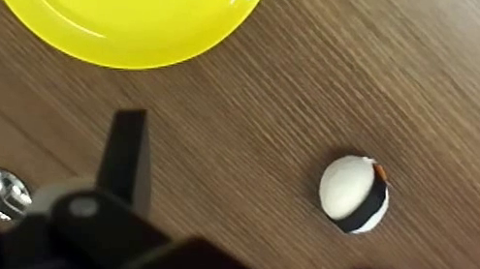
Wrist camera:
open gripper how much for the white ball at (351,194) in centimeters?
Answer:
approx. 4.5 cm
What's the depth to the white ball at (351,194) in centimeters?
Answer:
approx. 45.1 cm
